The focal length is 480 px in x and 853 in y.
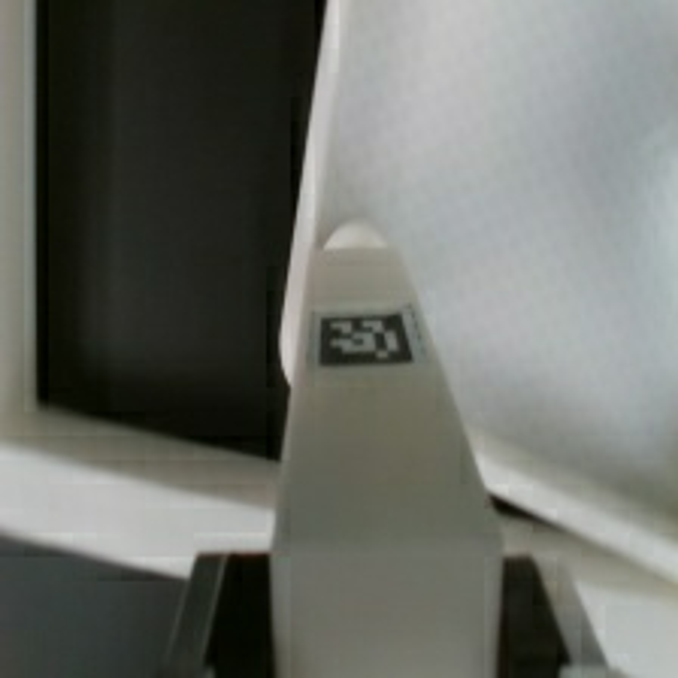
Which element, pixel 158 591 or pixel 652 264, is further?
pixel 158 591

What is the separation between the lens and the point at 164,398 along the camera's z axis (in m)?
0.219

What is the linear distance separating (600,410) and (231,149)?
168mm

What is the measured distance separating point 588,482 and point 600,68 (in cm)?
9.5

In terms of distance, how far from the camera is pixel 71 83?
0.677ft

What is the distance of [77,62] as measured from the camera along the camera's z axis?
0.205m

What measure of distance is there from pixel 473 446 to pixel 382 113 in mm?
87

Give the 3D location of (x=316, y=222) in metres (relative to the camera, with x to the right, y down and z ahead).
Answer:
(-0.011, -0.024, 0.186)

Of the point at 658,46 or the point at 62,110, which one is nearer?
the point at 658,46

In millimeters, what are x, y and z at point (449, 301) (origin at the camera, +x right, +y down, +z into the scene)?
(44, -8, 201)

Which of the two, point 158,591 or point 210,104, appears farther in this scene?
point 158,591

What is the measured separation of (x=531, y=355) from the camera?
20.1 centimetres

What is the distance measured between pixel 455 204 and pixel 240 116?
92 mm

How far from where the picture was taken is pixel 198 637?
74mm

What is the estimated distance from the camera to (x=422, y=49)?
191 mm

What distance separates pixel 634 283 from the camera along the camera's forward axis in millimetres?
195

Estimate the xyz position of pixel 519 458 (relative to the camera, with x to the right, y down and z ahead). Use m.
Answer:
(0.073, 0.029, 0.198)

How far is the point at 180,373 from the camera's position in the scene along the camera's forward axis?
0.217m

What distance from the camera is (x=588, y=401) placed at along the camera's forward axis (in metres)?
0.201

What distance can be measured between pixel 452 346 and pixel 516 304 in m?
0.028

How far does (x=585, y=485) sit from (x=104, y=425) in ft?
0.694
